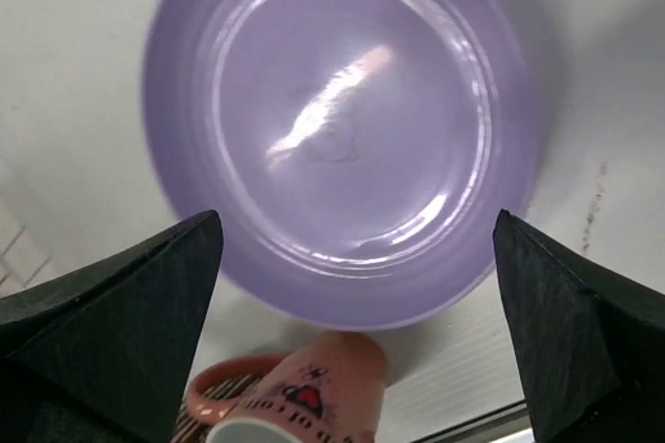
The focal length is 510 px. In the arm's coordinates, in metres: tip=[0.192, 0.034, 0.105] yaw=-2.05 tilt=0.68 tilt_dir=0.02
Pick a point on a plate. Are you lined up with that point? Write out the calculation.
Plate: pixel (339, 82)
Spot straight below the gripper: (441, 145)
Error right in the image ~ -0.051 m
Error up in the image ~ 0.026 m
Image right, in the arm's axes = (cos(yaw), sin(yaw)) = (cos(-2.05), sin(-2.05)) = (-0.461, -0.887)
Image up, in the arm's axes = (-sin(yaw), cos(yaw)) = (0.887, -0.461)
Move = error right * image right + error up * image up = -0.051 * (-0.461, -0.887) + 0.026 * (0.887, -0.461) = (0.047, 0.033) m
Target = tip + move = (0.192, 0.034) + (0.047, 0.033) = (0.239, 0.067) m
Distance to move = sqrt(0.047**2 + 0.033**2) = 0.057 m
Lined up (within 0.02 m)? 0.057 >= 0.02, so no
